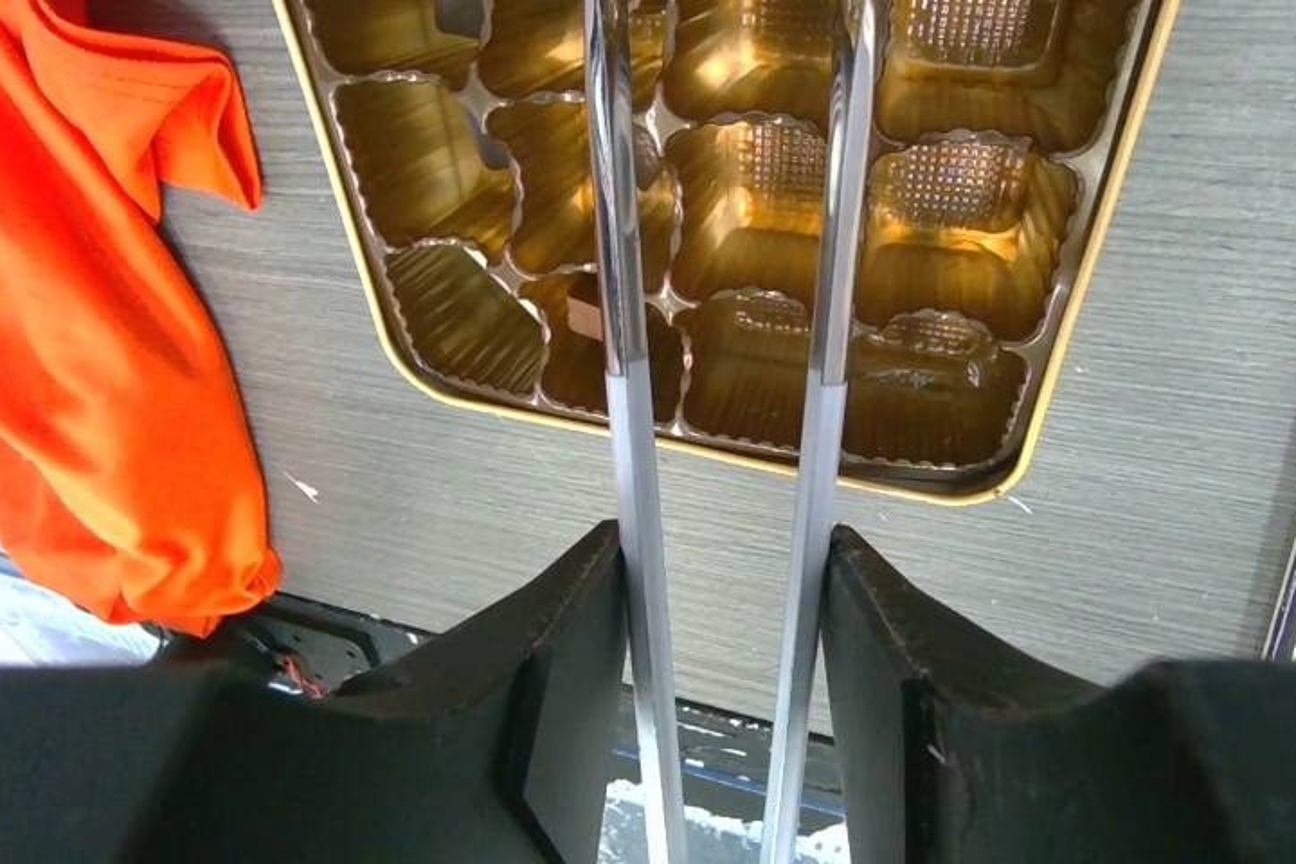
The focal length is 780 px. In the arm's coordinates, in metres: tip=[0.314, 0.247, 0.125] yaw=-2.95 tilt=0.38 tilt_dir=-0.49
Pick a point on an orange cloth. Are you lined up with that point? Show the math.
Orange cloth: at (125, 490)
Where the gripper would land: (837, 289)
Error right in the image ≈ -0.286 m
Error up in the image ≈ -0.109 m
Image right, in the arm's axes = (cos(yaw), sin(yaw)) = (cos(-2.95), sin(-2.95)) = (-0.982, -0.190)
Image up, in the arm's axes = (-sin(yaw), cos(yaw)) = (0.190, -0.982)
Move = error right × image right + error up × image up = -0.286 × (-0.982, -0.190) + (-0.109) × (0.190, -0.982) = (0.260, 0.161) m
Target = tip + move = (0.314, 0.247) + (0.260, 0.161) = (0.574, 0.408) m
Length of the move = √(0.260² + 0.161²) = 0.306 m
Lined up (within 0.02 m)? 0.306 ≥ 0.02, so no
